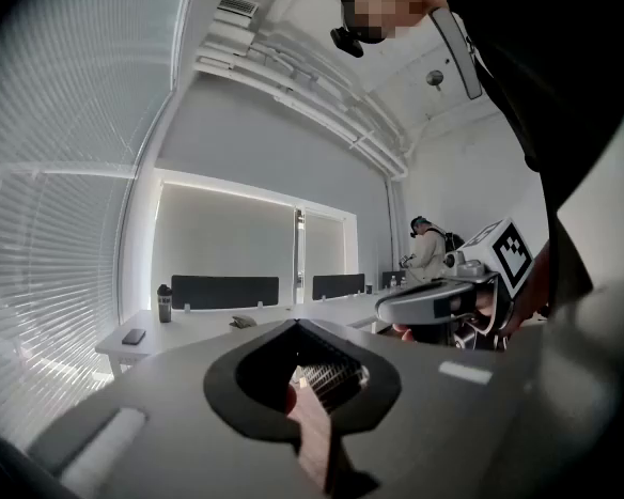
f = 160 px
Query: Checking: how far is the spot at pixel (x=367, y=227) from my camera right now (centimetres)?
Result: 232 centimetres.
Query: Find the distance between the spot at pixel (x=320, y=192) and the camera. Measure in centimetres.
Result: 181 centimetres.
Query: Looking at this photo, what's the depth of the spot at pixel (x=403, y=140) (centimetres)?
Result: 278 centimetres.
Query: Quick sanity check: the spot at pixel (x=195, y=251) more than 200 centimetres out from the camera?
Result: No.
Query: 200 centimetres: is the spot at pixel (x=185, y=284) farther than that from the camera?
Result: No.
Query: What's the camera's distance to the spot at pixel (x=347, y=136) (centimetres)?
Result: 194 centimetres.
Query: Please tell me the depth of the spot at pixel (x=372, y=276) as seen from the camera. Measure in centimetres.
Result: 227 centimetres.
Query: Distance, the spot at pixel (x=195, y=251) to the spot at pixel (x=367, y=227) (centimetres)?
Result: 216 centimetres.
